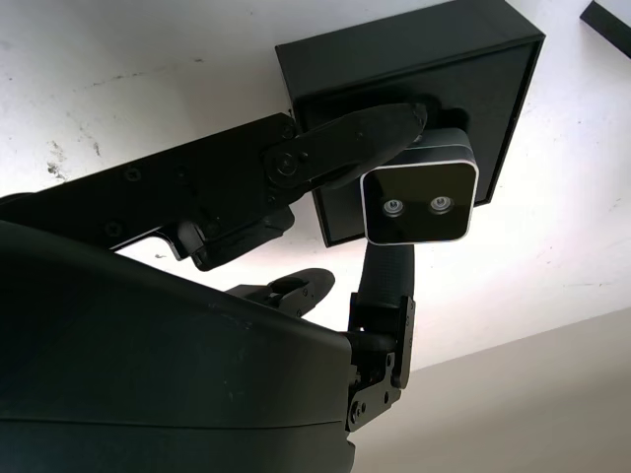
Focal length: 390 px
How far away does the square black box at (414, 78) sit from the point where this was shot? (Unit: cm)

12.2cm

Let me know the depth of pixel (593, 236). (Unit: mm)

343mm

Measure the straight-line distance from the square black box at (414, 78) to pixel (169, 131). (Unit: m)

0.100m

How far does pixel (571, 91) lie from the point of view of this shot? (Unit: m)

0.196m

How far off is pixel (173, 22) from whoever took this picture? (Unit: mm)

127mm

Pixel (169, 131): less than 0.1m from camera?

nope

